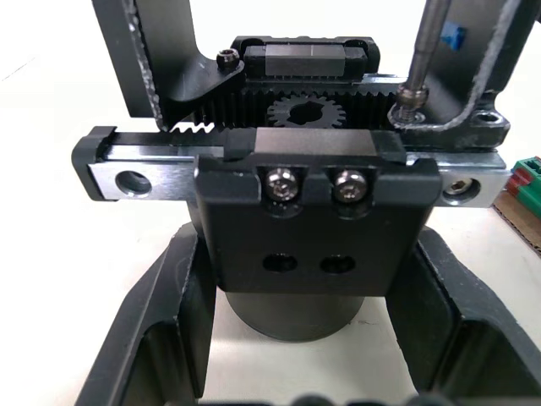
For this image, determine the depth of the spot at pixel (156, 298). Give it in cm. 6.0 cm.
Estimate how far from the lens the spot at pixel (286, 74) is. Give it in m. 0.077 m.
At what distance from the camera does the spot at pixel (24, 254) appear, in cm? 11.9 cm.
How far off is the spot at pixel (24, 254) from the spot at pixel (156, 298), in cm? 9.0 cm.
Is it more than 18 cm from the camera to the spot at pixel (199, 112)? No.
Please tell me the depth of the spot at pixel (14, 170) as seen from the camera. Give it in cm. 15.6 cm.
